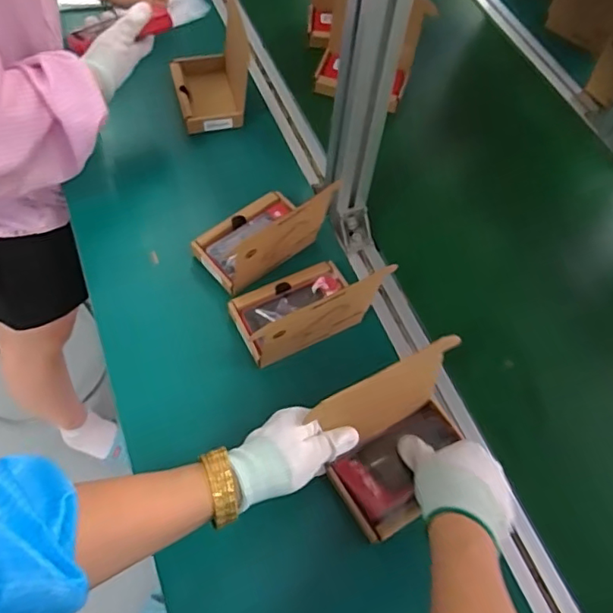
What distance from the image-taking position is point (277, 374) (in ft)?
2.013

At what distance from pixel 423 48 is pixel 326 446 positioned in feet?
2.939

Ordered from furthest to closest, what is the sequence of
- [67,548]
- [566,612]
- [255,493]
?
[566,612] > [255,493] > [67,548]

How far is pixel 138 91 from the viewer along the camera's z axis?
2.781ft

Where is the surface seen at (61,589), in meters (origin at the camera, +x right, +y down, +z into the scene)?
(-0.146, 0.168, 0.328)

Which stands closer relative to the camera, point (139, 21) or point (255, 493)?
point (255, 493)

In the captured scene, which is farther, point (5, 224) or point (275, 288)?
point (5, 224)

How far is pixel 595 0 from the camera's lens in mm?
907

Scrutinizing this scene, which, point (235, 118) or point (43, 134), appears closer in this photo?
point (43, 134)

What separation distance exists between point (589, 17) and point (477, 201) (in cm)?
35.6

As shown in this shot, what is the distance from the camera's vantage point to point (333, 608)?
19.03 inches

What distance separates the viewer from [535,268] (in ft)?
3.499

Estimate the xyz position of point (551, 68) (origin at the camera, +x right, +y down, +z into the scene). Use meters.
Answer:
(0.425, -0.413, 0.957)

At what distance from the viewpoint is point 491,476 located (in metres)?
0.469

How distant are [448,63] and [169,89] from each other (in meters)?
0.561

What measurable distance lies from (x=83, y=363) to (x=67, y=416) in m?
0.267

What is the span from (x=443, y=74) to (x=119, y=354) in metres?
0.839

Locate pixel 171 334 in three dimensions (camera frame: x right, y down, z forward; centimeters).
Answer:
(-15.8, 3.3, 64.5)

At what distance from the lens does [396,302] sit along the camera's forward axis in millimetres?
683

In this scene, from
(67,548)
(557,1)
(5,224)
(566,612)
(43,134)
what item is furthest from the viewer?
(557,1)

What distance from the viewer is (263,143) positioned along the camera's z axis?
0.791 meters

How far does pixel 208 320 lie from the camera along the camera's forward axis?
25.59 inches

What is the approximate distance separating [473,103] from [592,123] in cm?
24.4
